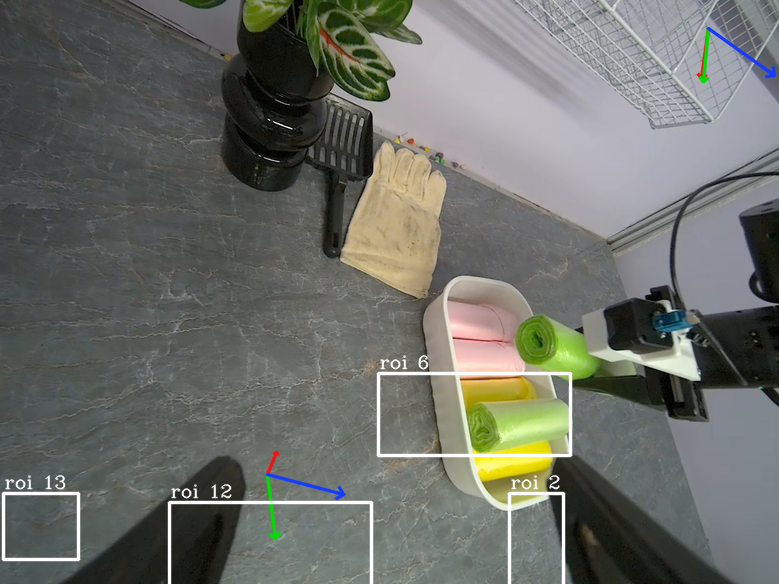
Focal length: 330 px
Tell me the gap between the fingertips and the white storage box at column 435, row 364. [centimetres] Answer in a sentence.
The gap between the jaw tips and the white storage box at column 435, row 364 is about 31.6 cm.
